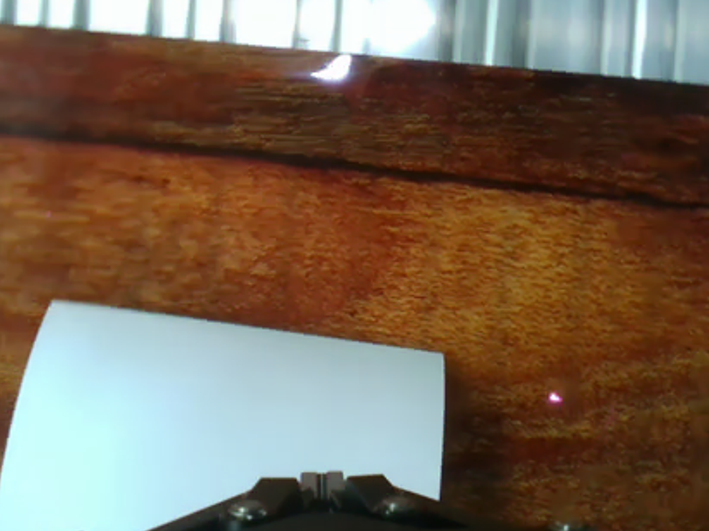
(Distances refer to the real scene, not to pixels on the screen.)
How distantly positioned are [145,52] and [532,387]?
0.27 m

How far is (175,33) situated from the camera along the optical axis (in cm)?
41.9

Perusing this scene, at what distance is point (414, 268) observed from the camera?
418 mm

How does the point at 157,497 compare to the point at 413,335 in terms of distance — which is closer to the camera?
the point at 157,497

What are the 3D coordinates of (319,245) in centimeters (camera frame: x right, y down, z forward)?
(-1.9, -1.1, 41.8)

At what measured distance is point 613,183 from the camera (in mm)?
421

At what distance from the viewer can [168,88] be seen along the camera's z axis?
16.46 inches

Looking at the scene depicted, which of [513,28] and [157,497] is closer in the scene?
[157,497]

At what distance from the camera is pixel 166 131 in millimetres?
418

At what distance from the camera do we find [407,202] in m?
0.42

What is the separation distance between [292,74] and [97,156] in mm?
113

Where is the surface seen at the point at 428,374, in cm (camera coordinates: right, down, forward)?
(3.8, 5.6, 39.7)

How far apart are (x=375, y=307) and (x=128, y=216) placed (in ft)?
0.46

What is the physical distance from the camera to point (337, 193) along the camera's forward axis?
1.373 ft

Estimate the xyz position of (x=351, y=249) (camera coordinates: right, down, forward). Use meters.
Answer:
(-0.002, -0.009, 0.418)

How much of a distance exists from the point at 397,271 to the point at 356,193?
0.05 m

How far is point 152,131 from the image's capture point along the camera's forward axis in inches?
16.44

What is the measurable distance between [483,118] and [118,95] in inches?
7.74

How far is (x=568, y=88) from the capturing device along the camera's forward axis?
16.59 inches

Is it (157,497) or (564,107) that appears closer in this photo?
(157,497)

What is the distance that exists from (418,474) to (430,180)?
0.15 metres
